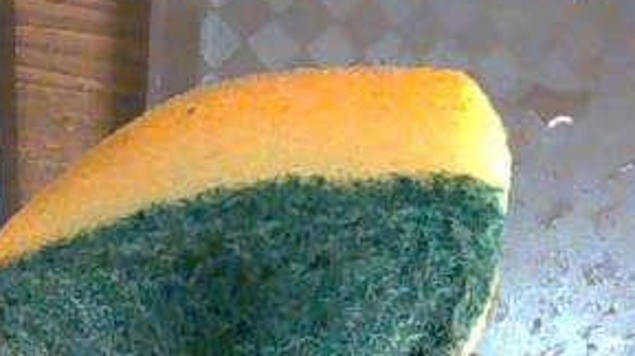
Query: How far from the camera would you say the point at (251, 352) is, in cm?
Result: 6.6
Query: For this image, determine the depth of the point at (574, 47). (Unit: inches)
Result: 9.0
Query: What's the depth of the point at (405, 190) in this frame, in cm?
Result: 6.3
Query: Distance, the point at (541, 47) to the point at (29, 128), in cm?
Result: 16.1
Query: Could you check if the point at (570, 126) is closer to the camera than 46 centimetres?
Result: Yes.
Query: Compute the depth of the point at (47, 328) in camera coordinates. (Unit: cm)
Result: 7.0
